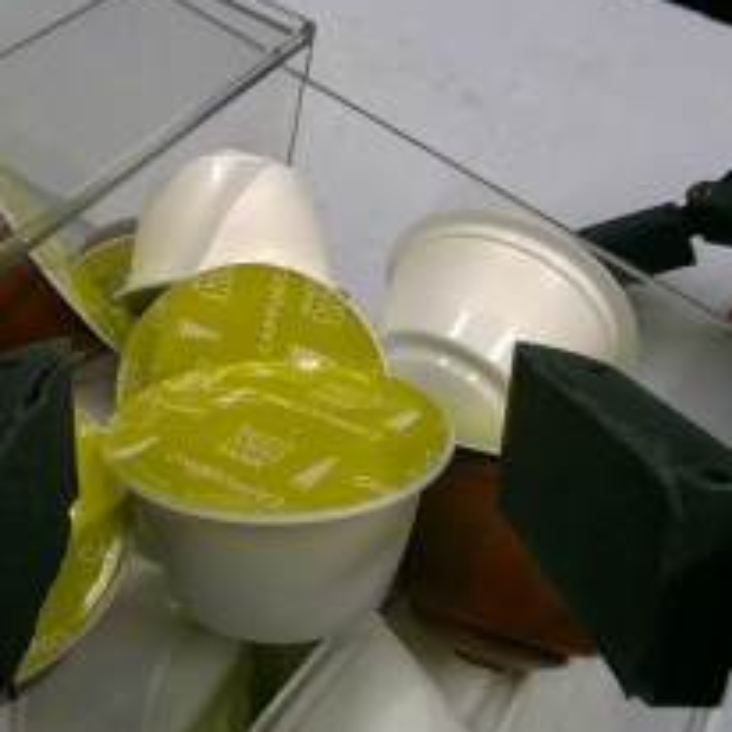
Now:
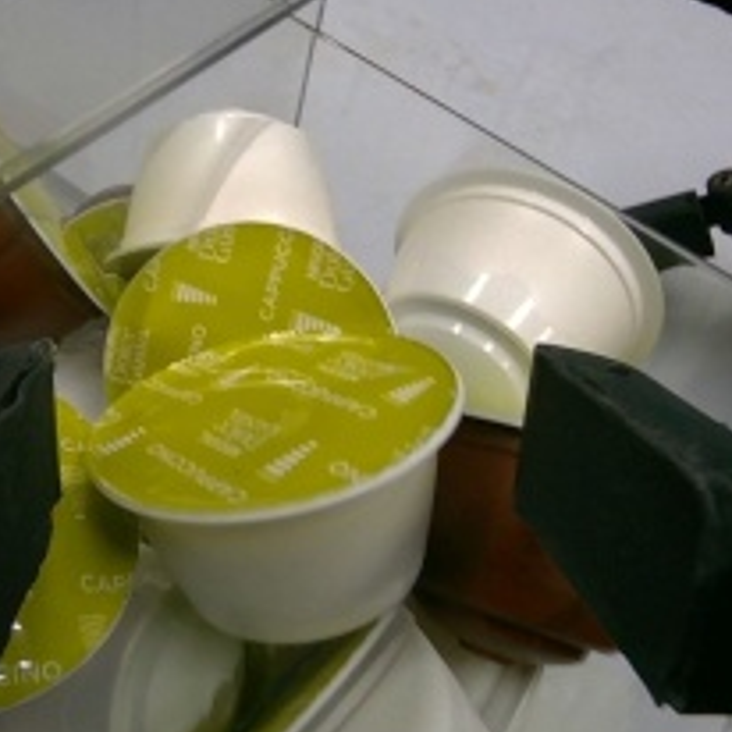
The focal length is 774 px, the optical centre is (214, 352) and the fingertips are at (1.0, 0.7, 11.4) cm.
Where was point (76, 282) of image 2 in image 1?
[87, 324]
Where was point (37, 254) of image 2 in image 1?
[50, 299]
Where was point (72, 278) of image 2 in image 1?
[83, 321]
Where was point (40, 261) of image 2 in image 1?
[53, 305]
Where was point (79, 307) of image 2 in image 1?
[90, 345]
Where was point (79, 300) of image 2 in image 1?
[90, 339]
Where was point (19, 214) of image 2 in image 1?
[35, 268]
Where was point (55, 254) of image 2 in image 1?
[67, 299]
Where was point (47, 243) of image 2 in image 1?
[60, 289]
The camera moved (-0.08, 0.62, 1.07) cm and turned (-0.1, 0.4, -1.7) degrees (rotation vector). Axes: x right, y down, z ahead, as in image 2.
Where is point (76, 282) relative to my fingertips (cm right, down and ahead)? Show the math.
In image 1: (87, 324)
Lens distortion: small
Without the rotation = (87, 324) rotated by (0.1, -0.4, 1.7) degrees = (82, 319)
Shift in y = 319 - 282 = 37 px
Pixels from centre = 319 - 352 = -33 px
Depth = (focal length * move down - pixels from centre * move ahead) / shift = (774 * 0.62 - (-33) * 1.07) / 37 = (479.88 - (-35.31)) / 37 = 515.19 / 37 = 13.9 cm
Right of the camera = (x - centre x) * depth / focal length = (76 - 214) * 13.9 / 774 = -2.5 cm
Down from the camera = (y - centre y) * depth / focal length = (282 - 352) * 13.9 / 774 = -1.3 cm
From the fingertips = (right, down, depth) - fingertips = (-2.5, -1.3, 13.9) - (1.0, 0.7, 11.4) = (-3.5, -2.0, 2.5) cm
Would the fingertips close on that exact spot? no
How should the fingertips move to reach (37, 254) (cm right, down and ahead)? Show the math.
In image 1: (50, 299)
Lens distortion: small
Without the rotation = (50, 299) rotated by (0.1, -0.4, 1.7) degrees = (46, 293)
Shift in y = 293 - 254 = 39 px
Pixels from centre = 293 - 352 = -59 px
Depth = (focal length * move down - pixels from centre * move ahead) / shift = (774 * 0.62 - (-59) * 1.07) / 39 = (479.88 - (-63.13)) / 39 = 543.01 / 39 = 13.9 cm
Right of the camera = (x - centre x) * depth / focal length = (37 - 214) * 13.9 / 774 = -3.2 cm
Down from the camera = (y - centre y) * depth / focal length = (254 - 352) * 13.9 / 774 = -1.8 cm
From the fingertips = (right, down, depth) - fingertips = (-3.2, -1.8, 13.9) - (1.0, 0.7, 11.4) = (-4.2, -2.5, 2.5) cm
Would the fingertips close on that exact spot? no
